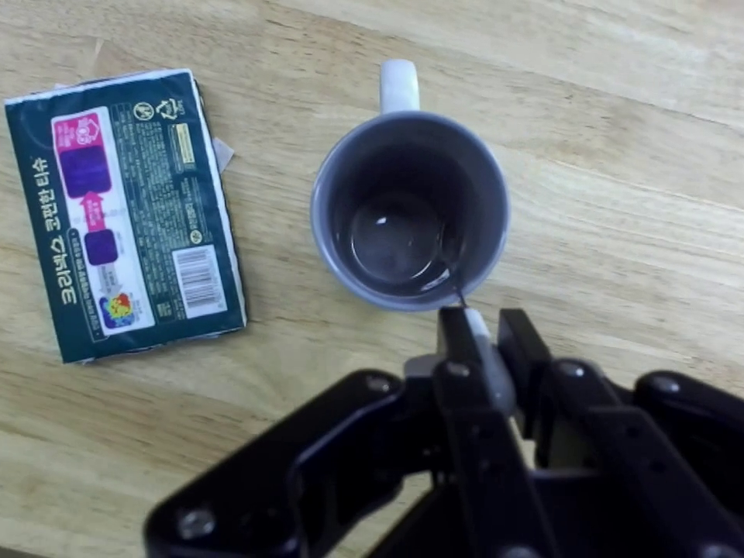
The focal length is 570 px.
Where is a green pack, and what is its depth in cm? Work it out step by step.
Position in the image: (128, 220)
Edges: (98, 79), (159, 345)
Size in pixels = √((159 - 98)² + (345 - 79)²) = 273 px
True size ≈ 15.9 cm
Depth = focal length × true size / size in pixels = 570 × 15.9 / 273 = 33.2 cm
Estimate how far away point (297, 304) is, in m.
0.365
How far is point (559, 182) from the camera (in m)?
0.372
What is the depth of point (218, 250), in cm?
34.0
